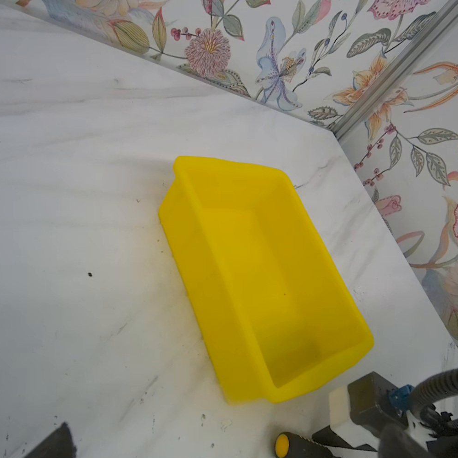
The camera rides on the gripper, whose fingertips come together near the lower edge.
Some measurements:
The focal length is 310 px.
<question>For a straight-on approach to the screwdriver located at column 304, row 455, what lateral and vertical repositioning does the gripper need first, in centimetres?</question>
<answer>7.0 to the right / 18.5 down</answer>
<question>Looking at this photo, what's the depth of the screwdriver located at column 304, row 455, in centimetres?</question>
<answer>28.7</answer>
